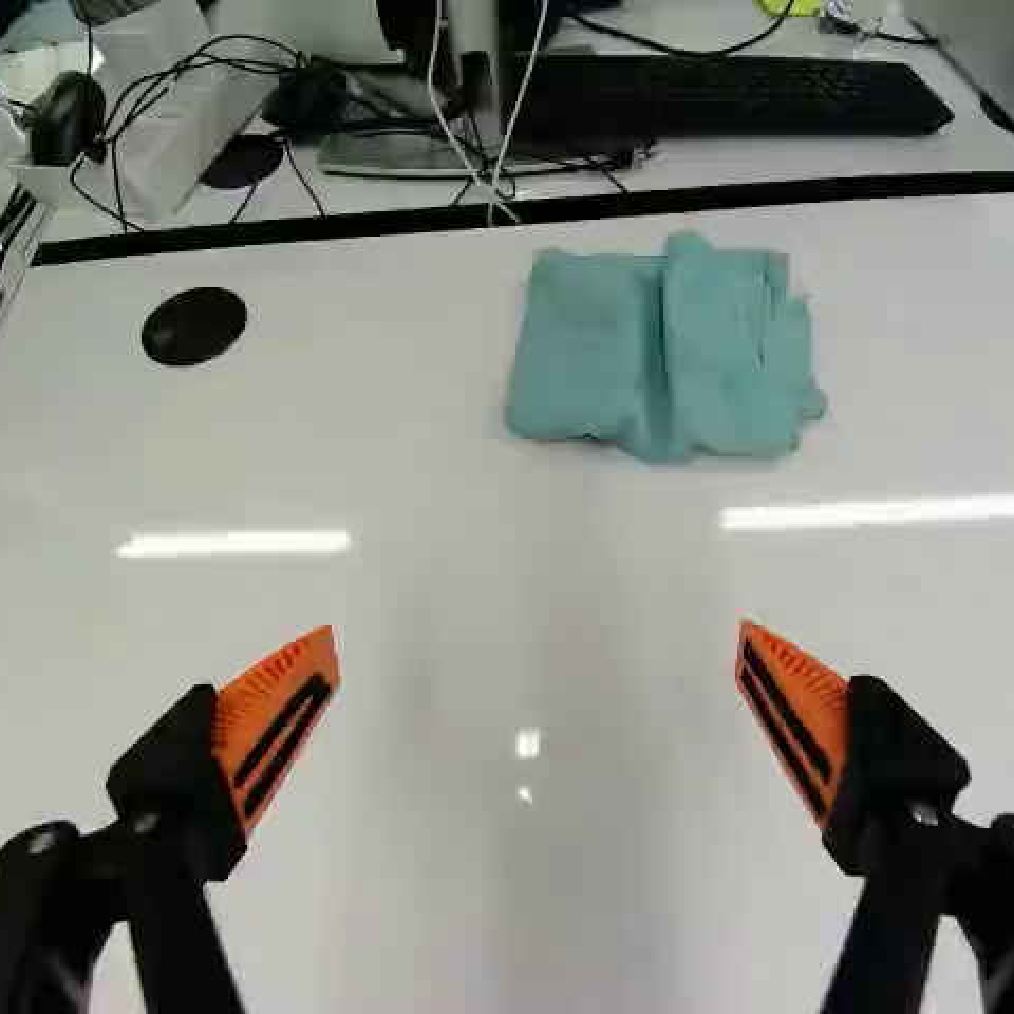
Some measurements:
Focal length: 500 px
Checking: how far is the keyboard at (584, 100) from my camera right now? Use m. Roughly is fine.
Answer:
The depth is 0.48 metres.
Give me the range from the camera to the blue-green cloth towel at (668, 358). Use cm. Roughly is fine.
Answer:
About 37 centimetres from the camera.
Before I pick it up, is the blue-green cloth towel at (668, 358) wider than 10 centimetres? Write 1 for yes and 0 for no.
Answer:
1
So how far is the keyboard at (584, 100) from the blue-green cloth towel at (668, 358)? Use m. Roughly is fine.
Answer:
My estimate is 0.31 metres.
